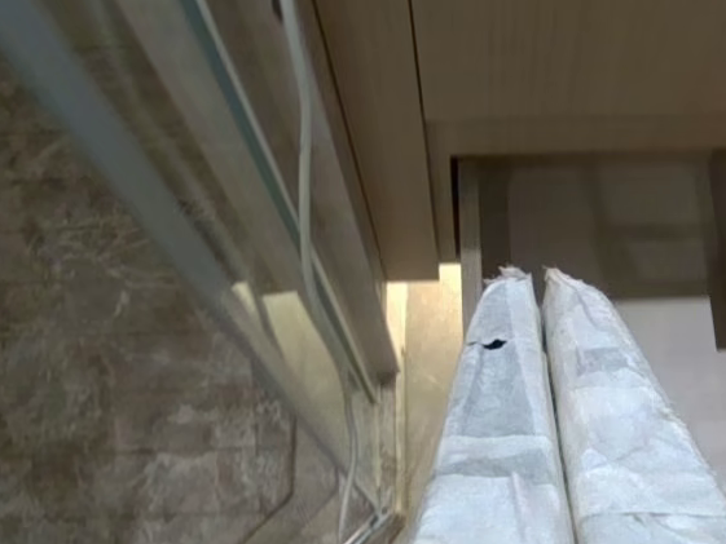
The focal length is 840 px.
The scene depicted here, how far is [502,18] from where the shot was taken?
50.6cm

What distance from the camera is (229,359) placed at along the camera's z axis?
0.96 meters

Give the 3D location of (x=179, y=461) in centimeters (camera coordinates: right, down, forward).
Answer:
(-20.6, 21.7, 94.8)

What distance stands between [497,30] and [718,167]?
1.183 ft

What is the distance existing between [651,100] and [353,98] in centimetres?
20.9

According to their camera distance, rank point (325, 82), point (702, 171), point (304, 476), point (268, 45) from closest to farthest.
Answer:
1. point (268, 45)
2. point (325, 82)
3. point (702, 171)
4. point (304, 476)

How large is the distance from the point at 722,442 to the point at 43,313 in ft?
2.59

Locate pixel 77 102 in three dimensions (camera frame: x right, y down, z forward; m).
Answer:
(-0.085, -0.050, 0.266)

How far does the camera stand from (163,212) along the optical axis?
316 mm

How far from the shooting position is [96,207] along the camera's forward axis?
1.09m

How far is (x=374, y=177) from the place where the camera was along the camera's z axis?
66.9 cm

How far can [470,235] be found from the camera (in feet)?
2.23

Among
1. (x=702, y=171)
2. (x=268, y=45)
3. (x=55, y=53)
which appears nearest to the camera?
(x=55, y=53)

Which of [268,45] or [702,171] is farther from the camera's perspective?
[702,171]

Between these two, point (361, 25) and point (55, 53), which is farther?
point (361, 25)

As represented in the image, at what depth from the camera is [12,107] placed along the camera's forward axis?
1.06m

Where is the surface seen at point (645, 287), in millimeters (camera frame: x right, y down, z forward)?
(271, 15, 770)

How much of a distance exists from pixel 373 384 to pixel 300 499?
152 mm

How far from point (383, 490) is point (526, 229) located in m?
0.33

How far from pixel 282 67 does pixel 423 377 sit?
584 millimetres

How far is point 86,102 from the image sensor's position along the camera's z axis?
27.1 centimetres

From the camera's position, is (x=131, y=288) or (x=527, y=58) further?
(x=131, y=288)

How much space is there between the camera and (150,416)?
0.97 metres
